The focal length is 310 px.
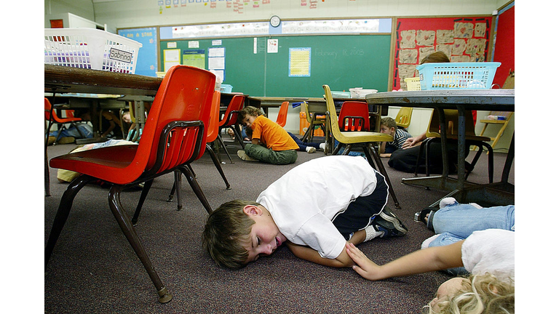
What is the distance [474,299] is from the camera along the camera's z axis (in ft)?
1.70

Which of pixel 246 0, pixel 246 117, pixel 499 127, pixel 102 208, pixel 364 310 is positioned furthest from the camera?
pixel 246 0

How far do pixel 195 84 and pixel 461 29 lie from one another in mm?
5467

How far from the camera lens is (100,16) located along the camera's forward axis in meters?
6.46

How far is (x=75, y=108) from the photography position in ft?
15.3

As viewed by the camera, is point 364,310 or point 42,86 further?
point 364,310

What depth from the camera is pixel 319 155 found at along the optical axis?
3887 millimetres

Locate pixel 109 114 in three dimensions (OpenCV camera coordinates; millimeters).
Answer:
(-2920, -731, 5242)

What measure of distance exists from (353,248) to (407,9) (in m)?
5.34

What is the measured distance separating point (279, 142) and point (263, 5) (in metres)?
3.59

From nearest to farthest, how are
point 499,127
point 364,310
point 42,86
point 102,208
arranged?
1. point 42,86
2. point 364,310
3. point 102,208
4. point 499,127

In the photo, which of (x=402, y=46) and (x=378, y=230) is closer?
(x=378, y=230)

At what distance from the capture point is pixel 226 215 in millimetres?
968

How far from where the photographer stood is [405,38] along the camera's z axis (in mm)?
5160

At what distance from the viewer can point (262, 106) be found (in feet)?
16.5

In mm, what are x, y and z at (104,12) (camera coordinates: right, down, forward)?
(-3684, -3041, 6422)

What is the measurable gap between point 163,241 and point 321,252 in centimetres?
67

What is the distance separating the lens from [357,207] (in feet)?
3.95

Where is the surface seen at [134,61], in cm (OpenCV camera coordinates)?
(-55, -36, 116)

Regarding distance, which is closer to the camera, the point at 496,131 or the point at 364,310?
the point at 364,310

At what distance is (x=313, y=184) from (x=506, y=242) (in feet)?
1.75

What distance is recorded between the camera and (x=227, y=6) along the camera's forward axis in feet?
18.9

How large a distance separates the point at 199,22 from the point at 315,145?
3562 mm
